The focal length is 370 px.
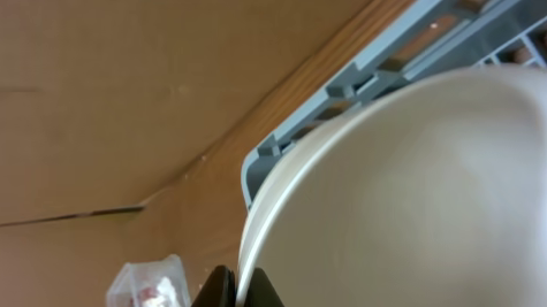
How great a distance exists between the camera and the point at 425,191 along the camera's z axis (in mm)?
130

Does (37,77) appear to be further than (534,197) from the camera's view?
Yes

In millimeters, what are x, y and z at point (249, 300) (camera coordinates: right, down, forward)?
(-5, 30, 75)

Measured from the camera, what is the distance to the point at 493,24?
0.688 ft

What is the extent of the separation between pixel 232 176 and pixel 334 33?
26.4 cm

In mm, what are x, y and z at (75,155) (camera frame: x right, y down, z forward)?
(-275, 3, 493)

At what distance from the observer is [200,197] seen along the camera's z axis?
0.651 m

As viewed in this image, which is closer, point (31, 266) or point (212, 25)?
point (212, 25)

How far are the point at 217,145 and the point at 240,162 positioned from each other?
0.077 metres

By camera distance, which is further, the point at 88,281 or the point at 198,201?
the point at 88,281

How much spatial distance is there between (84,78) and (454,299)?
328 mm

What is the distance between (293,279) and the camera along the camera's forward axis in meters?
0.114

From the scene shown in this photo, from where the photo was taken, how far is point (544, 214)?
0.430 ft

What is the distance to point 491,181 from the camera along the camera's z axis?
13.1cm

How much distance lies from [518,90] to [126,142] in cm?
46.9

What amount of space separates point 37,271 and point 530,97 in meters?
1.166

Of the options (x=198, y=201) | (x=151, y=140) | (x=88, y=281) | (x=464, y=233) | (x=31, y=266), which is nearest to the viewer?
(x=464, y=233)

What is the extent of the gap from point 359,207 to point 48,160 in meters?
0.488

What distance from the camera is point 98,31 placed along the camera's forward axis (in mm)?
276

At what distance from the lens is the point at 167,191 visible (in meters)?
0.789

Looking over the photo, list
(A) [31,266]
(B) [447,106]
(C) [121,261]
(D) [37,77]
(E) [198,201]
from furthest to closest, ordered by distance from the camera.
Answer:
(C) [121,261] → (A) [31,266] → (E) [198,201] → (D) [37,77] → (B) [447,106]

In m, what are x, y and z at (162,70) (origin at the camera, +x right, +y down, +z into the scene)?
(-0.108, -0.081, 0.355)

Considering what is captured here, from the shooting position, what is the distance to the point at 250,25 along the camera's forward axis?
0.328 metres
